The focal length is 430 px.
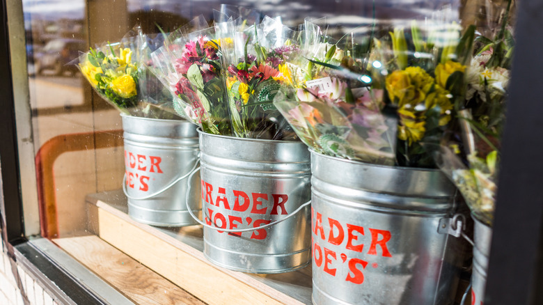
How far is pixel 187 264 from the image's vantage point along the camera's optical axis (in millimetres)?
1242

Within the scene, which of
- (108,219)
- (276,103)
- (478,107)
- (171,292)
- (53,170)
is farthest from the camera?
(53,170)

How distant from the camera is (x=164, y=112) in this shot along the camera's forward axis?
127 cm

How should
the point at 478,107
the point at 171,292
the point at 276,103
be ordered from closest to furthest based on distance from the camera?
the point at 478,107 < the point at 276,103 < the point at 171,292

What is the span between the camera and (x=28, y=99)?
5.95 feet

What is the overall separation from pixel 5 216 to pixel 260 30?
1455mm

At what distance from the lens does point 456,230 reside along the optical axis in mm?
654

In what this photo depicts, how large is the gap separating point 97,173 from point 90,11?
2.04ft

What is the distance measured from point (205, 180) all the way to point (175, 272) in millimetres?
429

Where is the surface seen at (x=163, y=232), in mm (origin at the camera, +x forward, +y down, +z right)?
(1317, 245, -332)

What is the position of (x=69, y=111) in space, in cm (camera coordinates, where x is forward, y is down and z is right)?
(179, -17, -84)

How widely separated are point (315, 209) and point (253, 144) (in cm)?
20

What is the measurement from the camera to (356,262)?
2.33ft

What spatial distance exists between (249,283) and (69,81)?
123 centimetres

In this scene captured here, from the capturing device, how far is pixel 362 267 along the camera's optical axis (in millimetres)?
706

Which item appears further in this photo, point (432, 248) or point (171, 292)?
point (171, 292)

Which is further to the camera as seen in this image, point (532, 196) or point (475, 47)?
point (475, 47)

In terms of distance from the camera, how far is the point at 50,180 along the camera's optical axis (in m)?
1.89

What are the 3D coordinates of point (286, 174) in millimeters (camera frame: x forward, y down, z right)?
(917, 47, 32)

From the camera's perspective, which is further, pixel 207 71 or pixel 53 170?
pixel 53 170

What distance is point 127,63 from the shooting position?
1.35m

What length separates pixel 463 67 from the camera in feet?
2.00

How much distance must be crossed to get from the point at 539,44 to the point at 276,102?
1.49 ft
